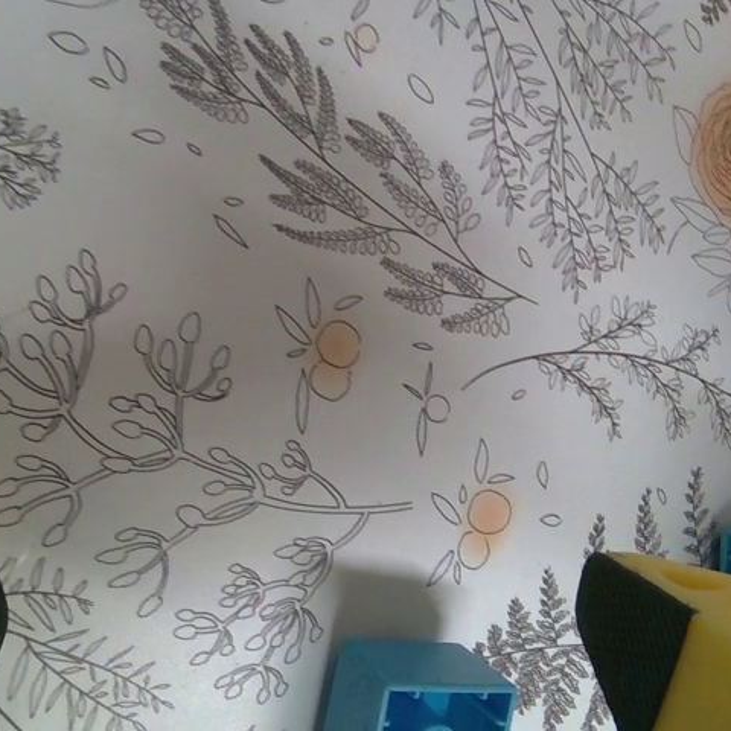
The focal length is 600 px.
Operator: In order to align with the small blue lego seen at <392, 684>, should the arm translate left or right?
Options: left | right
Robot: right
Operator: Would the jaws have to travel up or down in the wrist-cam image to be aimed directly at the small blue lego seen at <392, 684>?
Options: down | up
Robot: down
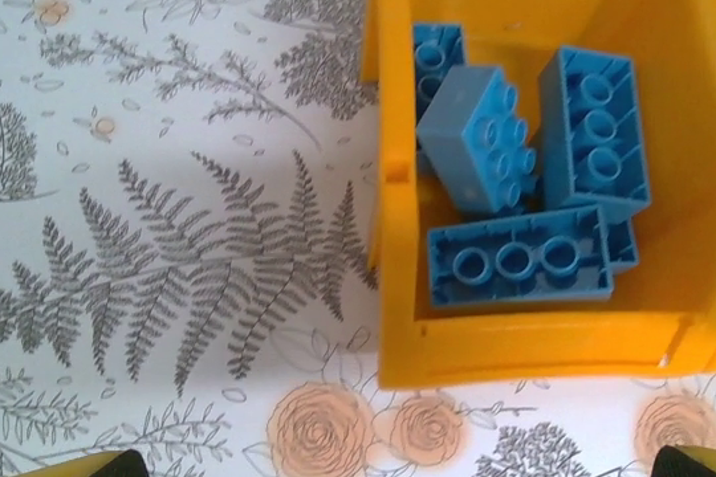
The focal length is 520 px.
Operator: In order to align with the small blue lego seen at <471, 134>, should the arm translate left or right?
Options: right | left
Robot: right
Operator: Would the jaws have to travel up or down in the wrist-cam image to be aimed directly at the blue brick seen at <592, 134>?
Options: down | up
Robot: up
